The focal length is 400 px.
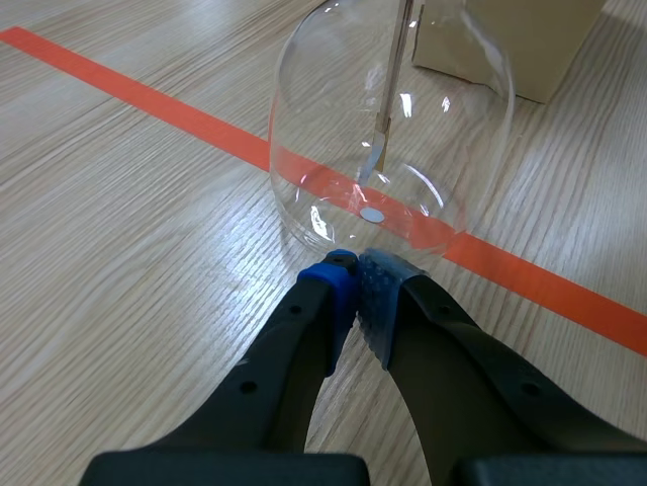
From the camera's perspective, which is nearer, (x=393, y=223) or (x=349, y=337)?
(x=349, y=337)

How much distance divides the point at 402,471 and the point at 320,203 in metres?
0.12

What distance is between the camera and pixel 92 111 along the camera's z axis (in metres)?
0.24

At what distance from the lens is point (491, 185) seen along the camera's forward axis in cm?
21.4

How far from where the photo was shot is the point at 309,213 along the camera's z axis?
194mm

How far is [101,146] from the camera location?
0.734ft

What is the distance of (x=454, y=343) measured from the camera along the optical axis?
80 mm

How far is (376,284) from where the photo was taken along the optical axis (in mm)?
112

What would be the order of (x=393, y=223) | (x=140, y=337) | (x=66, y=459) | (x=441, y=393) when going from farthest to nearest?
(x=393, y=223) > (x=140, y=337) > (x=66, y=459) > (x=441, y=393)

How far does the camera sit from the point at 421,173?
0.706 feet

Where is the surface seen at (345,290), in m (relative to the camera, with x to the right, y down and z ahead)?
(0.005, 0.011, 0.112)

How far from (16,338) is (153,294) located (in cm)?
5.3

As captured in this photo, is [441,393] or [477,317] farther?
[477,317]

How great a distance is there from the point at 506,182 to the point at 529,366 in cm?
16.6

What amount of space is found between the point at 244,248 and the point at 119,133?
117mm

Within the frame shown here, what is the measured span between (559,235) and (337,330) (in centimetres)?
14.3

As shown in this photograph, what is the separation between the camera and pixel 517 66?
25.2 centimetres

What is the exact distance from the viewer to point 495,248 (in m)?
0.19

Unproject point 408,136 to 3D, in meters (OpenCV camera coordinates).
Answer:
(0.048, -0.068, 0.234)

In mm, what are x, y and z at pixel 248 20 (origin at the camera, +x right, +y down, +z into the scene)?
(-62, -183, 313)

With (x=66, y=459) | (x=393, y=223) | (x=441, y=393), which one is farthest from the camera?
(x=393, y=223)

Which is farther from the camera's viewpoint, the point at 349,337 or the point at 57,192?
the point at 57,192
